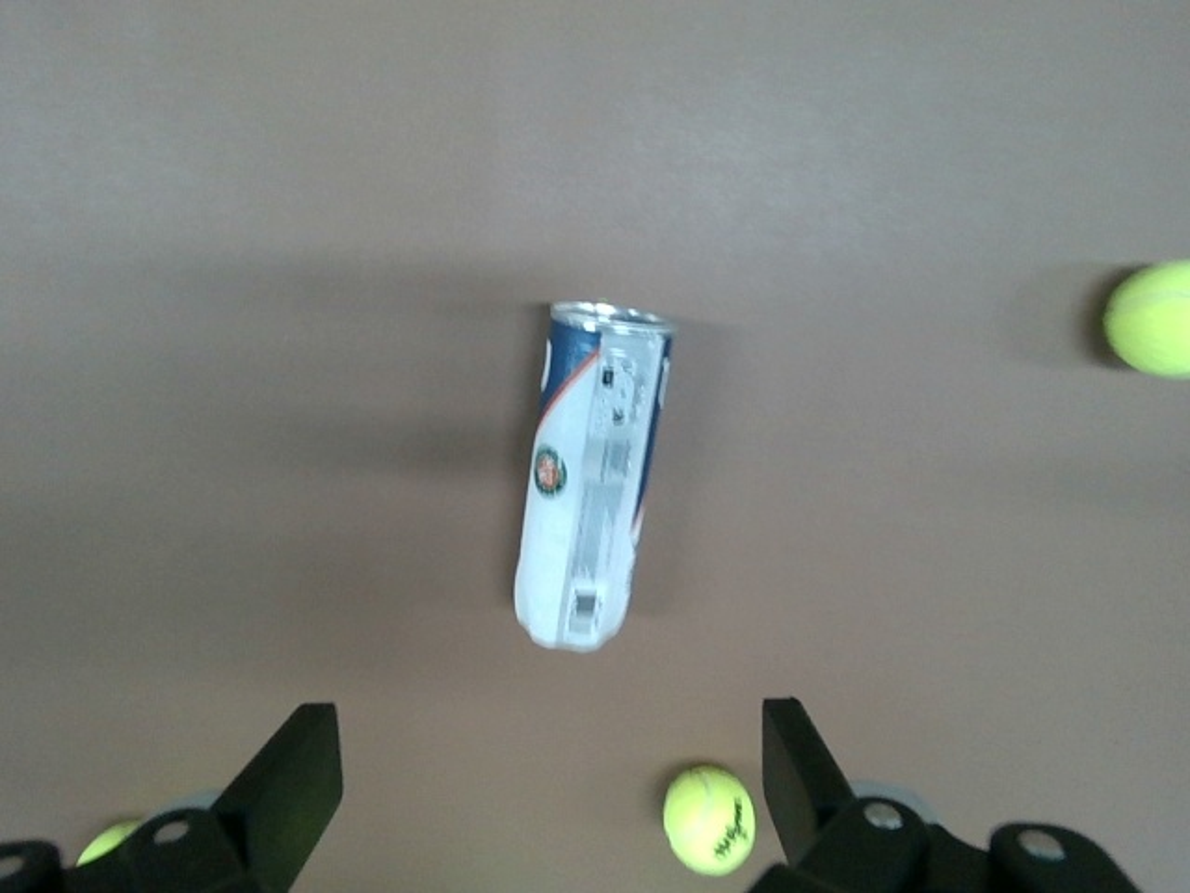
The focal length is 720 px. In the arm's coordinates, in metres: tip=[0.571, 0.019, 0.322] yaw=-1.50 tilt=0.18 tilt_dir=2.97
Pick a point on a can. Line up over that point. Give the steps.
Can: pixel (599, 475)
Where the gripper would land: (594, 427)
Gap right in the picture ≈ 0.003 m
Gap up in the picture ≈ -0.028 m
Picture right, in the arm's axes = (cos(yaw), sin(yaw)) = (cos(-1.50), sin(-1.50)) = (0.071, -0.997)
Picture up, in the arm's axes = (-sin(yaw), cos(yaw)) = (0.997, 0.071)
Move = gap right × picture right + gap up × picture up = 0.003 × (0.071, -0.997) + (-0.028) × (0.997, 0.071) = (-0.028, -0.005) m
New position = tip + move = (0.571, 0.019) + (-0.028, -0.005) = (0.543, 0.014) m
Length of the move = √((-0.028)² + (-0.005)²) = 0.028 m
Lined up already (within 0.02 m)? 0.028 ≥ 0.02, so no
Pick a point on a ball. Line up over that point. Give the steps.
Ball: pixel (707, 821)
Where the gripper would land: (594, 427)
Gap right in the picture ≈ 0.075 m
Gap up in the picture ≈ -0.298 m
Picture right, in the arm's axes = (cos(yaw), sin(yaw)) = (cos(-1.50), sin(-1.50)) = (0.071, -0.997)
Picture up, in the arm's axes = (-sin(yaw), cos(yaw)) = (0.997, 0.071)
Move = gap right × picture right + gap up × picture up = 0.075 × (0.071, -0.997) + (-0.298) × (0.997, 0.071) = (-0.292, -0.096) m
New position = tip + move = (0.571, 0.019) + (-0.292, -0.096) = (0.279, -0.077) m
Length of the move = √((-0.292)² + (-0.096)²) = 0.307 m
Lined up already (within 0.02 m)? 0.307 ≥ 0.02, so no
